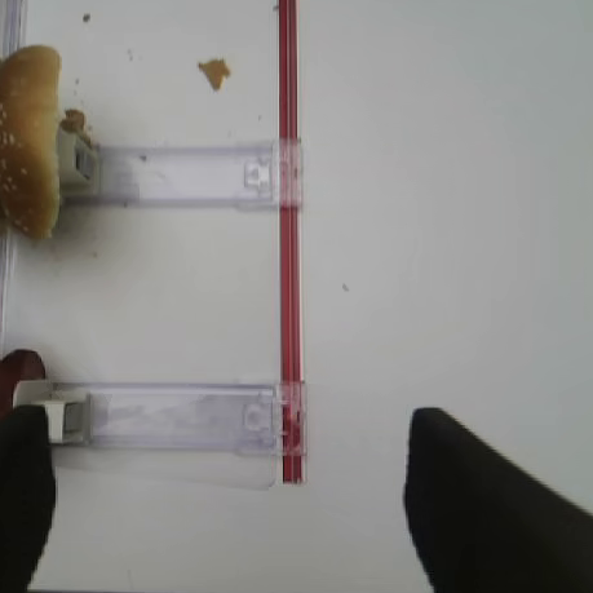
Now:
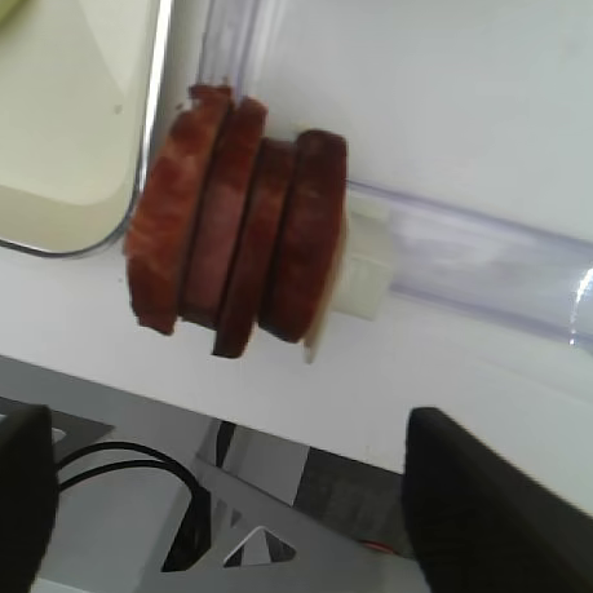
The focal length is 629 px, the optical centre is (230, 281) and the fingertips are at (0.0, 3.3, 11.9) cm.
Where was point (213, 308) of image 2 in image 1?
out of view
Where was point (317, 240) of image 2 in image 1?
[5, 395]
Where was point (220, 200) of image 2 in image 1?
out of view
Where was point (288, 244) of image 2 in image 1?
out of view
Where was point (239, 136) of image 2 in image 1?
out of view
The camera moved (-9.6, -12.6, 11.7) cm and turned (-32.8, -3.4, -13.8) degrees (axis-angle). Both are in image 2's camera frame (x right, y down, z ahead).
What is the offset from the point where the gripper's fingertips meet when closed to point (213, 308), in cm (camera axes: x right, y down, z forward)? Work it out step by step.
Match in image 1: out of view, so can't triangulate
Estimated depth ≈ 16.1 cm
Right of the camera = (x - centre x) · depth / focal length = (213 - 230) · 16.1 / 629 = -0.4 cm
Down from the camera = (y - centre y) · depth / focal length = (308 - 281) · 16.1 / 629 = 0.7 cm
From the fingertips = (right, down, depth) - fingertips = (-0.4, 0.7, 16.1) - (0.0, 3.3, 11.9) = (-0.4, -2.6, 4.2) cm
Between the fingers? no
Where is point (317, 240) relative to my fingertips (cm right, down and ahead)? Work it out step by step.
Match in image 1: (5, 395)
Lens distortion: small
Without the rotation = (5, 395) rotated by (32.8, 3.4, 13.8) degrees = (53, -34)
Disparity in y = -34 - 240 = -274 px
Pixels from centre = -34 - 281 = -315 px
Depth = (focal length · move down - pixels from centre · move ahead) / disparity = (629 · (-12.6) - (-315) · 11.7) / (-274) = (-7925.4 - (-3685.5)) / (-274) = -4239.9 / (-274) = 15.5 cm
Right of the camera = (x - centre x) · depth / focal length = (317 - 230) · 15.5 / 629 = 2.1 cm
Down from the camera = (y - centre y) · depth / focal length = (240 - 281) · 15.5 / 629 = -1.0 cm
From the fingertips = (right, down, depth) - fingertips = (2.1, -1.0, 15.5) - (0.0, 3.3, 11.9) = (2.1, -4.3, 3.6) cm
Between the fingers? no
